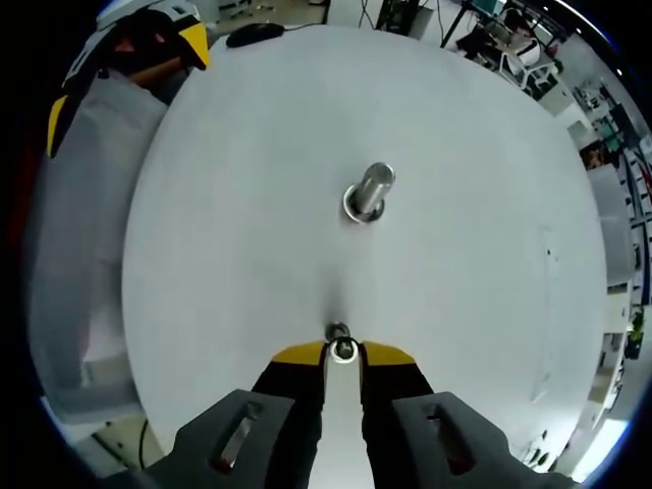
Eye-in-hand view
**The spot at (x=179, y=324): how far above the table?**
0.0 cm

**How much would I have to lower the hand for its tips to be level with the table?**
4.5 cm

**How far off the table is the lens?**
17.9 cm

